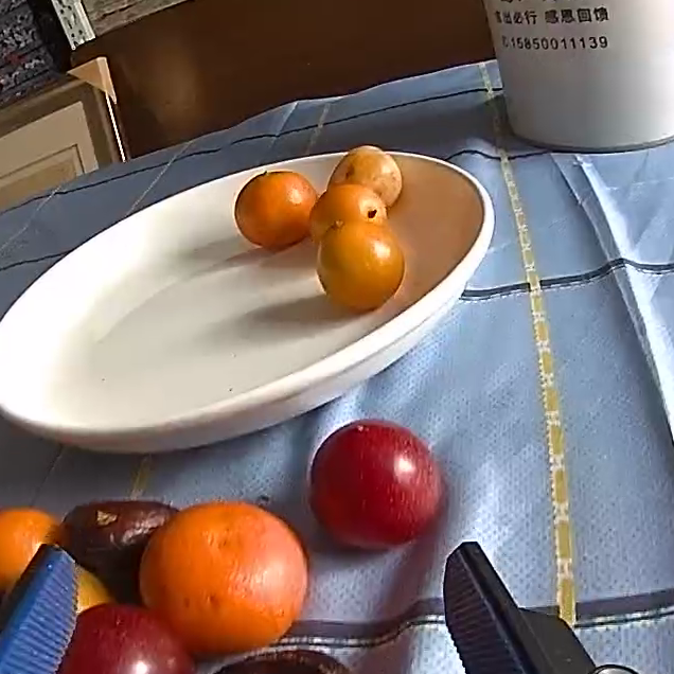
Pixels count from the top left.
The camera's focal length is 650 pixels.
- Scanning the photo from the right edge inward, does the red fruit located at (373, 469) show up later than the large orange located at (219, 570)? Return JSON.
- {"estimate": "no"}
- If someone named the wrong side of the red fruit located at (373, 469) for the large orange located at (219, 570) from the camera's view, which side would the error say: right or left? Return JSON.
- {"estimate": "right"}
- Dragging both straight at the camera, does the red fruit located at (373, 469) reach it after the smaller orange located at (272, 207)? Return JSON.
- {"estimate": "no"}
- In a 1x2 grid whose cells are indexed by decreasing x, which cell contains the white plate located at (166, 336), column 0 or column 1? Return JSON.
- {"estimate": "column 1"}
